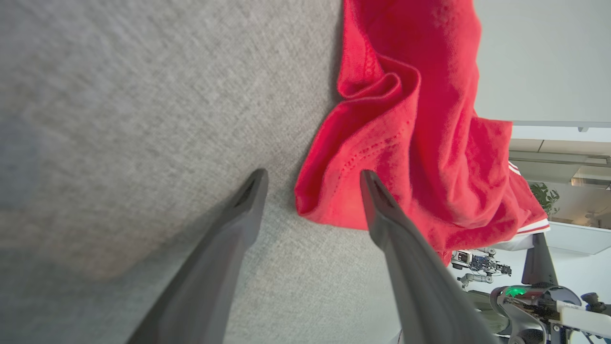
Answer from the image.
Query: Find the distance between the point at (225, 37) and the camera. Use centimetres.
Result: around 5.8 cm
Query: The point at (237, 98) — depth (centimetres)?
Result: around 6.5 cm
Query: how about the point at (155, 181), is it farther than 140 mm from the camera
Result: no
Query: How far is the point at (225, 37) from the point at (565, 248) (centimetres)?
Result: around 393.9 cm
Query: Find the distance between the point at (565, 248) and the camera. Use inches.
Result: around 97.6 in
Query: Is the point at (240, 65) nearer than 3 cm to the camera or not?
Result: no
